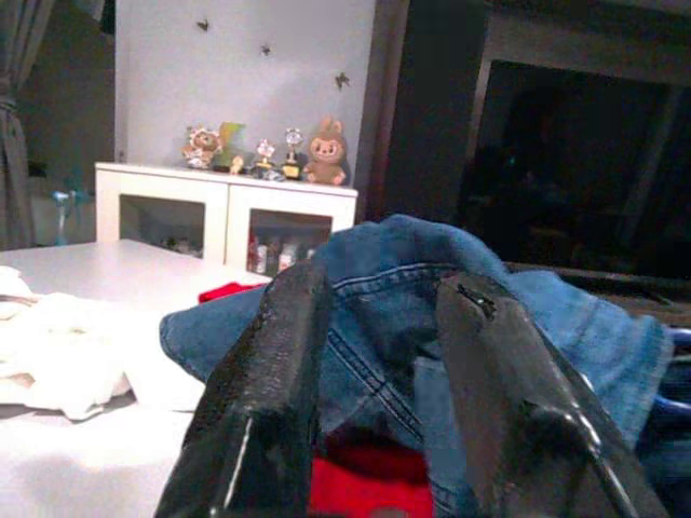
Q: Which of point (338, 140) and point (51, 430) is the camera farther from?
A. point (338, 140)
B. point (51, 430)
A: A. point (338, 140)
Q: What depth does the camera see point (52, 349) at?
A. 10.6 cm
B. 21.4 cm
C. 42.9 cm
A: C. 42.9 cm
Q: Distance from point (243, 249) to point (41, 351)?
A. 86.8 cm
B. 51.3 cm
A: A. 86.8 cm
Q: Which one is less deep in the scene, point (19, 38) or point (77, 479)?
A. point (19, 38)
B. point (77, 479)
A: B. point (77, 479)
